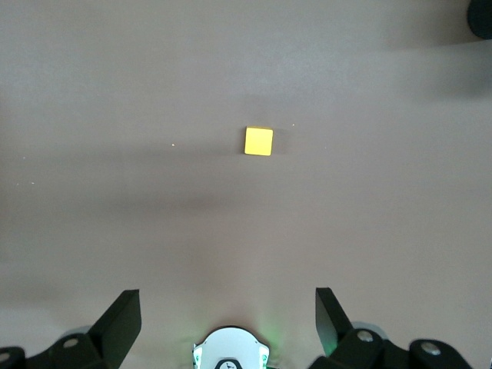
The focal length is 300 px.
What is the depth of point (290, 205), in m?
0.653
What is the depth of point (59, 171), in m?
0.634
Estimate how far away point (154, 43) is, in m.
0.562
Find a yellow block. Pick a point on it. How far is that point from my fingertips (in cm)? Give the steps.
Where the fingertips would meet: at (228, 294), depth: about 16.4 cm
Yellow block: at (258, 136), depth: about 56.6 cm
Forward = object depth - fingertip depth = 56.6 - 16.4 = 40.2 cm
Right of the fingertips: about 3.1 cm
Down from the fingertips: about -15.3 cm
Straight-line distance = sqrt(forward^2 + right^2 + down^2) = sqrt(40.2^2 + 3.1^2 + (-15.3)^2) = 43.1 cm
